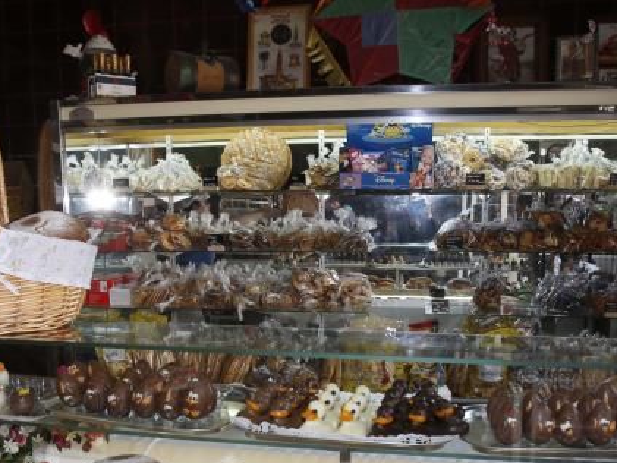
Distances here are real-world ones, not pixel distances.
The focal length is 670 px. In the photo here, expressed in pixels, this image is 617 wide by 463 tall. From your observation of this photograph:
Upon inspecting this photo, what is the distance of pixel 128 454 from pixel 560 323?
2.93 m

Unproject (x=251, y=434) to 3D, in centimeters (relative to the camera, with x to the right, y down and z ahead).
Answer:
(-16, 57, 180)

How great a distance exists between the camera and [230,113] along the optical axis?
14.4 feet

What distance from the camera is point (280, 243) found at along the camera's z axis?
4.27m

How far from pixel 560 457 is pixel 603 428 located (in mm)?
148

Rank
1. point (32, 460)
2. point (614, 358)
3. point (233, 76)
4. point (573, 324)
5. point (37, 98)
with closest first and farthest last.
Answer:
point (614, 358) < point (32, 460) < point (573, 324) < point (233, 76) < point (37, 98)

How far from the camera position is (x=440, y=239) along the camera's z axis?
4139 millimetres

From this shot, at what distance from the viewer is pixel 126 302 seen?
4.34 metres

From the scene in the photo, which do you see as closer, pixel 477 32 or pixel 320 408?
pixel 320 408

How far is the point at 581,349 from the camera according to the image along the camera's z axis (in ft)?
5.82

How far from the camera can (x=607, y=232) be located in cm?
398

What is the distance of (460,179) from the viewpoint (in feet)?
13.5

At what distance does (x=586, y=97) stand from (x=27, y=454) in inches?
135

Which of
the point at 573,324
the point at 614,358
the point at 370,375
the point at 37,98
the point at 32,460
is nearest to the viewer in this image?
the point at 614,358

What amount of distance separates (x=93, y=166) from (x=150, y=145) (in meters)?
0.42

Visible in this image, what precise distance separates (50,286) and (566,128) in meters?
3.43

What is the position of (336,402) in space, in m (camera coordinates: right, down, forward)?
(0.08, 0.53, 1.99)

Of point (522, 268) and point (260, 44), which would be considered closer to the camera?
point (522, 268)

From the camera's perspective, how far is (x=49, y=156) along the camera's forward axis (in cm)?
453

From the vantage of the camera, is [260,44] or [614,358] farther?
[260,44]

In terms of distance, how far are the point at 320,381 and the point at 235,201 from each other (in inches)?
95.0

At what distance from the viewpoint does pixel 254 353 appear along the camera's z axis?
1.72 metres

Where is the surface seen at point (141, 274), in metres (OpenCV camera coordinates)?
(-1.13, 0.31, 4.47)
